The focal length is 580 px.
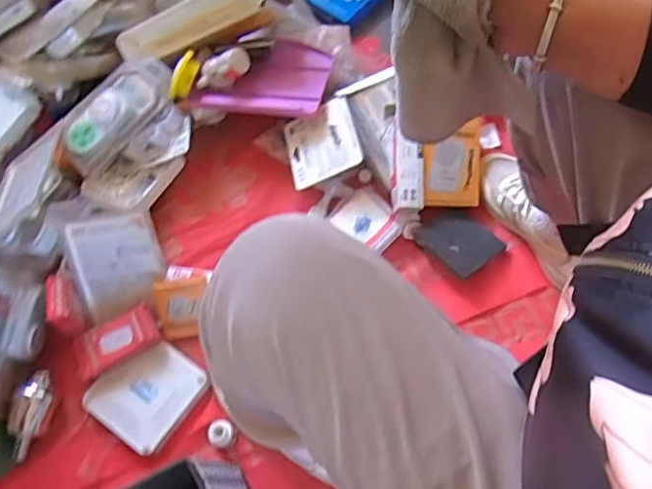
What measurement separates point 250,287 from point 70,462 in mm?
585

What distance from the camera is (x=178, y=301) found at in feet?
2.672

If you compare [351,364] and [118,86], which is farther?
[118,86]

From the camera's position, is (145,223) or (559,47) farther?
(145,223)

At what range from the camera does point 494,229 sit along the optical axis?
0.885 metres

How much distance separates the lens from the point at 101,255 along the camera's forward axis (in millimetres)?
815

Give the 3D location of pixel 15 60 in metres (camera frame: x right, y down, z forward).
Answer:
(-0.544, -0.322, 1.055)

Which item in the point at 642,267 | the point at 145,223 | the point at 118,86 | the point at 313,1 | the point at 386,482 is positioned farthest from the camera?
the point at 313,1

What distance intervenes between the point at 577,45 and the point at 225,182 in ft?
2.176

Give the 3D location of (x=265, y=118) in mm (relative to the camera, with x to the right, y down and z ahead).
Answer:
(-94, -199, 924)

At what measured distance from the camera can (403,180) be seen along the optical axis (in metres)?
0.834

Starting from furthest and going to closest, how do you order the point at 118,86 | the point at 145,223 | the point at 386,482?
the point at 118,86 > the point at 145,223 > the point at 386,482

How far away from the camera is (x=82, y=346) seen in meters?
0.814

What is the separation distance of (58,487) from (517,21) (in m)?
0.771

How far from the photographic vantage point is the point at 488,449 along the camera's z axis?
0.329m

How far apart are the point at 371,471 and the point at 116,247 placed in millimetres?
587

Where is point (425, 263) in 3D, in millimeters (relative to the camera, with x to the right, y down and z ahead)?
(146, 28, 848)

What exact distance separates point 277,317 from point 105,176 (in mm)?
660

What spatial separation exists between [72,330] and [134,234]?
5.94 inches

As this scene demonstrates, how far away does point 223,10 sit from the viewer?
2.963ft

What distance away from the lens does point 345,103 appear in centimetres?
87.4

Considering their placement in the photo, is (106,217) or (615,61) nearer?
(615,61)

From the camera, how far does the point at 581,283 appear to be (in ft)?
0.939
